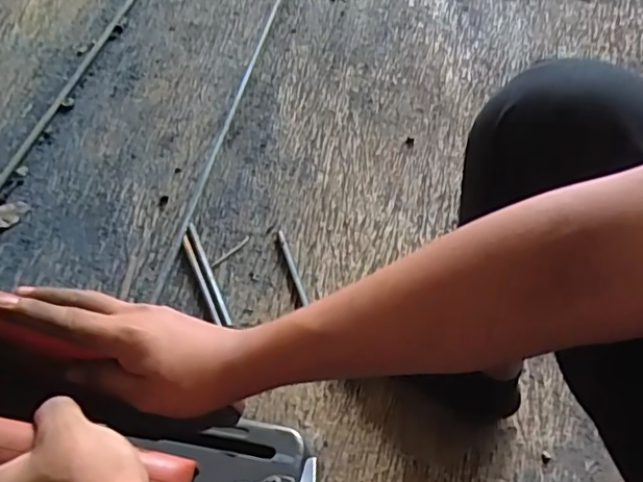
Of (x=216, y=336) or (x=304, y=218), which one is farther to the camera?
(x=304, y=218)

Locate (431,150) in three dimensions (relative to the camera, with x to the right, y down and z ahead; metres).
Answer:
(0.182, -0.149, 0.956)

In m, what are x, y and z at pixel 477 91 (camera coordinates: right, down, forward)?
(0.272, -0.260, 1.009)

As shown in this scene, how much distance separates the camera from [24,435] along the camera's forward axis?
0.33 metres

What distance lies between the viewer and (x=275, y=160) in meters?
0.96

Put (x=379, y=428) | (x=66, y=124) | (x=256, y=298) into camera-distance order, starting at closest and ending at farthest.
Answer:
(x=379, y=428)
(x=256, y=298)
(x=66, y=124)

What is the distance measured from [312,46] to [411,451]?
740mm

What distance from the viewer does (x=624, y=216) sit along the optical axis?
0.871ft

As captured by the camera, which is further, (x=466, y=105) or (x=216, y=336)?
(x=466, y=105)

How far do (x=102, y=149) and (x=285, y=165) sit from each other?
312mm

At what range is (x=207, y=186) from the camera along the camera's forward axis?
94.3cm

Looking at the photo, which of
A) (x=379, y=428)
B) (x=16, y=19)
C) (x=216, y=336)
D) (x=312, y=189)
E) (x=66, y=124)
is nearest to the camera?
(x=216, y=336)

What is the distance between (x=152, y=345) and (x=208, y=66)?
820 mm

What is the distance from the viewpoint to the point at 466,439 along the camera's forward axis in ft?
2.35

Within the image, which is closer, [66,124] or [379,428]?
[379,428]

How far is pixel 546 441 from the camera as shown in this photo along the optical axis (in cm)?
70.7

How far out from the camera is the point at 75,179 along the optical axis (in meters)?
0.98

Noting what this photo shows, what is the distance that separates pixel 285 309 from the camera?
83.2cm

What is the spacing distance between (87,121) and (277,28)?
15.25 inches

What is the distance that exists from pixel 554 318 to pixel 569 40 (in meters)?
0.94

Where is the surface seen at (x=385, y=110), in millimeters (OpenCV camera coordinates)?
(110, -223, 1004)

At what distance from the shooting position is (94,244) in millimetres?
911

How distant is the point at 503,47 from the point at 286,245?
559 millimetres
